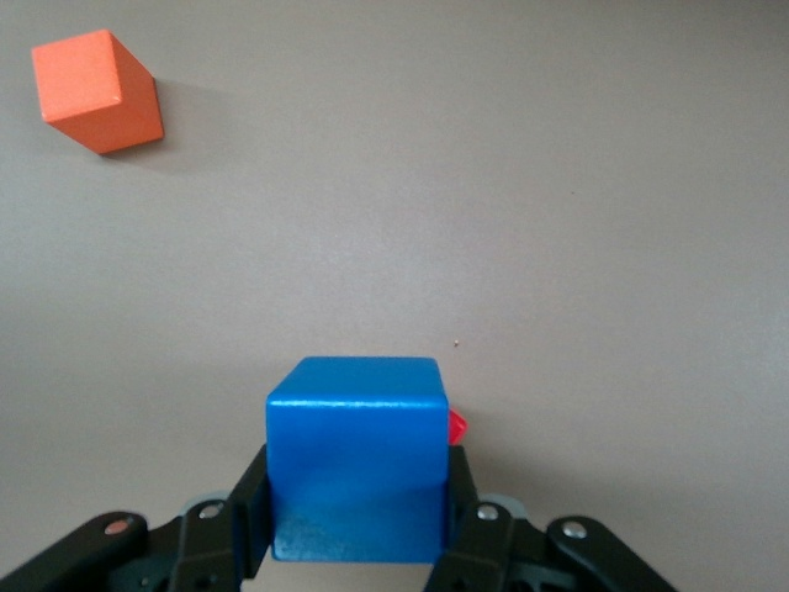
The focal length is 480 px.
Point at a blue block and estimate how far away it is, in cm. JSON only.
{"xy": [358, 426], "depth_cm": 12.6}
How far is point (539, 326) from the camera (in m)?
0.301
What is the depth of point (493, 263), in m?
0.308
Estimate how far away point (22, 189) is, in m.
0.333
